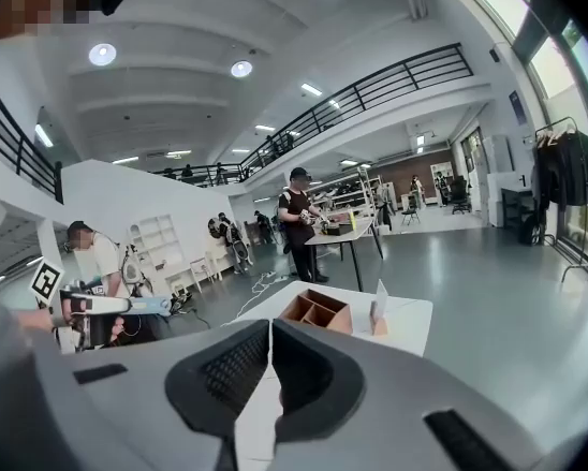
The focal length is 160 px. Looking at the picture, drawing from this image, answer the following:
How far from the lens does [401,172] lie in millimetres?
5216

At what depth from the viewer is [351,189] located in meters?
4.035

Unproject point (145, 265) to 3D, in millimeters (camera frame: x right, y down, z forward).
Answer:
(-3048, 602, 2517)

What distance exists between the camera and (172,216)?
315.1 centimetres

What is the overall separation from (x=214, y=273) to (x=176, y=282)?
1.001 meters

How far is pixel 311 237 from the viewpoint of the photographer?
2.129 metres

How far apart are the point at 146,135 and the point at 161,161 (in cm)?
203.0

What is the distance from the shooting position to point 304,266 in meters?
2.146

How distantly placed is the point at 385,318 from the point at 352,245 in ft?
3.928

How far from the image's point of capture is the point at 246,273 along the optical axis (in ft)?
12.118

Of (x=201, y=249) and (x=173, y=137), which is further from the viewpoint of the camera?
(x=173, y=137)

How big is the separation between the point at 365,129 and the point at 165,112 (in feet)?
20.193

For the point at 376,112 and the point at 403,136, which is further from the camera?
the point at 403,136

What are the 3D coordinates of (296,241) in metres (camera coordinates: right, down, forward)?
(0.035, 0.080, 2.035)

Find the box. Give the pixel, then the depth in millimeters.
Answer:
(322, 309), 469 millimeters

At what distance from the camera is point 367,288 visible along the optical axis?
191.5 centimetres

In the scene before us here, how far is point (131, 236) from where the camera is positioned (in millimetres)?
2334

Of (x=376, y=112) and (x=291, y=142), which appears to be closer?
(x=376, y=112)
